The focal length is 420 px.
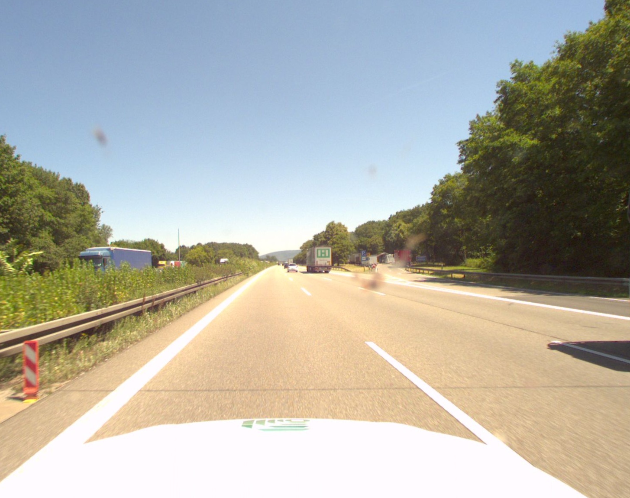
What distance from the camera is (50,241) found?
2139 inches

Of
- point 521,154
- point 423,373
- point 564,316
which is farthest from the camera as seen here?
point 521,154

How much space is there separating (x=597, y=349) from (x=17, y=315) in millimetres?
9517

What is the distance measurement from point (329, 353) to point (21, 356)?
14.7ft

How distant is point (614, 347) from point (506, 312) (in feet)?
16.6

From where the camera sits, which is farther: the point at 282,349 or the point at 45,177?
the point at 45,177

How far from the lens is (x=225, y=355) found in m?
6.72

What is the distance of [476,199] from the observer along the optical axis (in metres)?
39.6

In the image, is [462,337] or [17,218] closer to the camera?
[462,337]

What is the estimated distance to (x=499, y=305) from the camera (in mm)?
14810

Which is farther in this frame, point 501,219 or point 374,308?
point 501,219

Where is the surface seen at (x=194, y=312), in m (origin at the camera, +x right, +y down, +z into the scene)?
(-3.82, 1.97, 12.69)

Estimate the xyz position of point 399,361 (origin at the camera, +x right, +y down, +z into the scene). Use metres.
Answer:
(1.23, 1.69, 6.49)

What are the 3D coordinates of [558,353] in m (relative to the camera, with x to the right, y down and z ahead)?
(3.93, 1.70, 7.34)

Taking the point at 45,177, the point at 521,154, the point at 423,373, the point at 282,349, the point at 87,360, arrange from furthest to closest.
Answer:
the point at 45,177
the point at 521,154
the point at 282,349
the point at 87,360
the point at 423,373

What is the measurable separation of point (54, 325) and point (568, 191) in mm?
32726

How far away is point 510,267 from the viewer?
45785 mm

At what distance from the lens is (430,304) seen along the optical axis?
50.8 ft

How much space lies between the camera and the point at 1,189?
146 ft

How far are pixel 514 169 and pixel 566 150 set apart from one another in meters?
3.87

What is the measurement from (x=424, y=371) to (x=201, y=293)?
1328 centimetres

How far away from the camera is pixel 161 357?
656 centimetres

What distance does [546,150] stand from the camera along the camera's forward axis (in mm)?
28913
